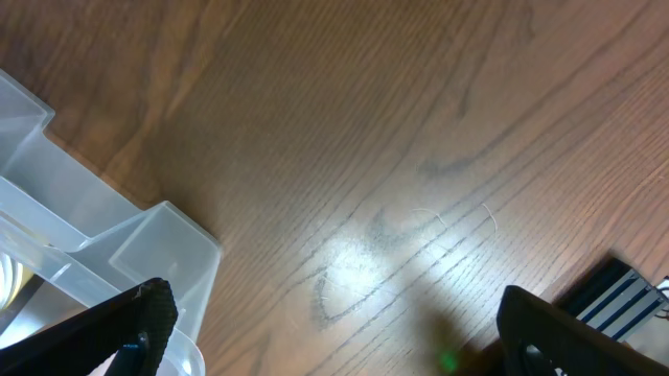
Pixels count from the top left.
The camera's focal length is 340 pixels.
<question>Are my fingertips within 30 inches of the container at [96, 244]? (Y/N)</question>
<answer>Y</answer>
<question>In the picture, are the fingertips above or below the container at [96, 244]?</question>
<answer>below</answer>
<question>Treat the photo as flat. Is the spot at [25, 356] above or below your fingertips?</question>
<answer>below</answer>
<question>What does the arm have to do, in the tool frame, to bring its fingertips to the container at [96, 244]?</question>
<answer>left: 7.8 inches, down: 3.6 inches, forward: 6.4 inches</answer>
